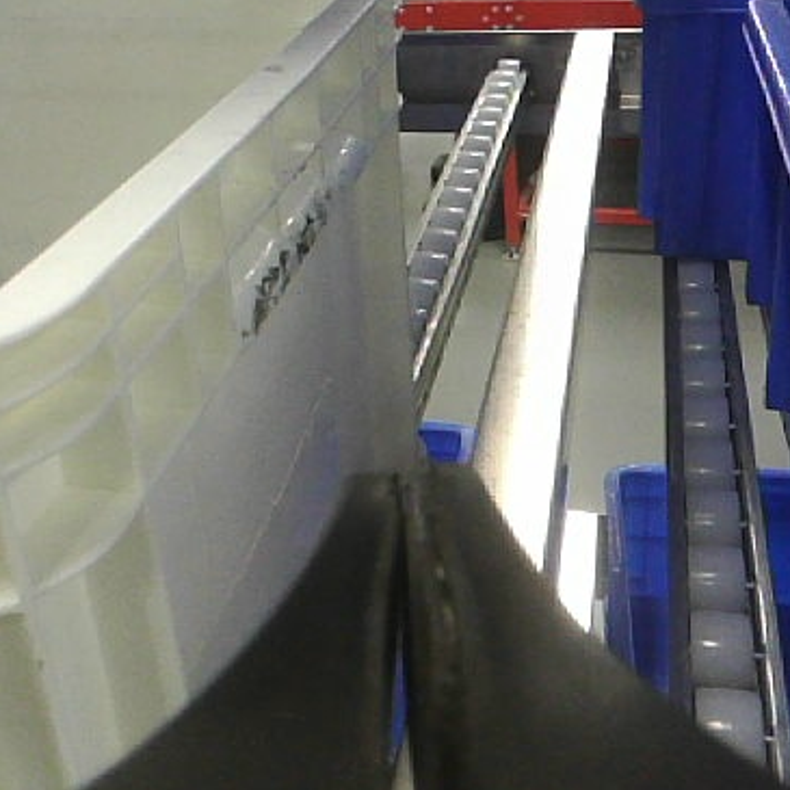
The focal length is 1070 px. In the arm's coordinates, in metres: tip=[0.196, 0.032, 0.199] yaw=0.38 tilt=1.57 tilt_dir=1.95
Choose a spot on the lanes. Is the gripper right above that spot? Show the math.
Lanes: at (713, 488)
Going straight down, the gripper lands at: (410, 772)
Error right in the image ≈ 0.138 m
Error up in the image ≈ 0.302 m
Image right, in the arm's axes = (cos(yaw), sin(yaw)) = (cos(0.38), sin(0.38)) = (0.929, 0.371)
Image up, in the arm's axes = (-sin(yaw), cos(yaw)) = (-0.371, 0.929)
Move = error right * image right + error up * image up = 0.138 * (0.929, 0.371) + 0.302 * (-0.371, 0.929) = (0.016, 0.332) m
Goal = tip + move = (0.196, 0.032) + (0.016, 0.332) = (0.212, 0.364) m
Length of the move = sqrt(0.016^2 + 0.332^2) = 0.332 m
Lined up (within 0.02 m)? 0.332 >= 0.02, so no
